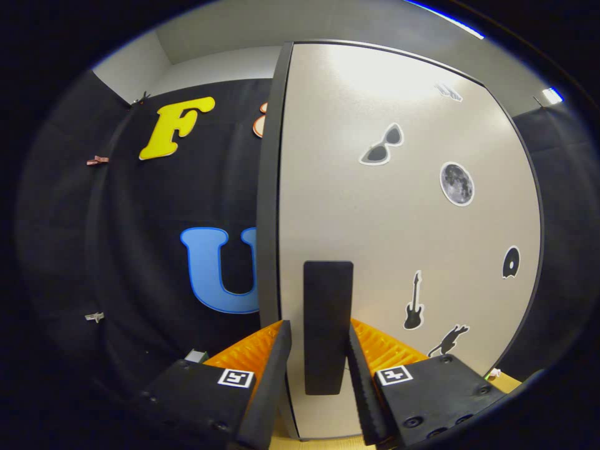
[request] So how far away from us is the black upright handle at column 327, row 325 in this picture? Round it. Tell me briefly.
[reply] The black upright handle at column 327, row 325 sits about 12 centimetres away.
[request] So how far away from us is the white cabinet door at column 410, row 206 in this picture? Round it. Tell me briefly.
[reply] The white cabinet door at column 410, row 206 sits about 14 centimetres away.
[request] So how far away from us is pixel column 349, row 235 in this picture? Round it. Tell me briefly.
[reply] Pixel column 349, row 235 sits about 14 centimetres away.
